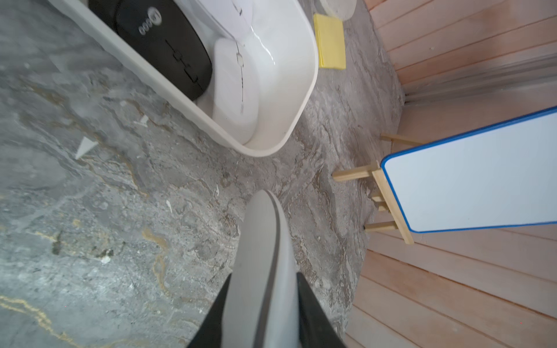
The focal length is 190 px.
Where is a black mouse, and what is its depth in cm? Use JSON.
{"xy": [151, 24], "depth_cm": 14.9}
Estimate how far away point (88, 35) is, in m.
0.163
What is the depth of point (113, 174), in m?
0.178
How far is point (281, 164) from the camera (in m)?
0.301
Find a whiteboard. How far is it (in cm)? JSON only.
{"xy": [478, 179], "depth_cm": 28.8}
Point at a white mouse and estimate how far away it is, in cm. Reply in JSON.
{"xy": [229, 102], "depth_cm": 20.8}
